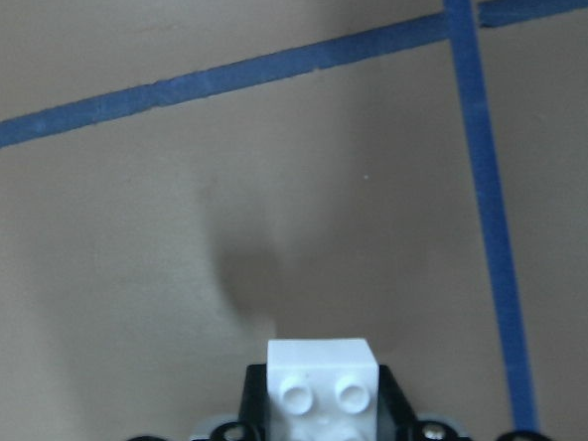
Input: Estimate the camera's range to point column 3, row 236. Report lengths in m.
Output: about 0.188 m
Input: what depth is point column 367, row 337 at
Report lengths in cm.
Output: about 18.8 cm
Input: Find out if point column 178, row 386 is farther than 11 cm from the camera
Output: yep
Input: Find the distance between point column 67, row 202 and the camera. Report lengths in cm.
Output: about 18.5 cm
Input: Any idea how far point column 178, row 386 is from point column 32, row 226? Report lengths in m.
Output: about 0.089 m
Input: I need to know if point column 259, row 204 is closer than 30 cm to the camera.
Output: yep
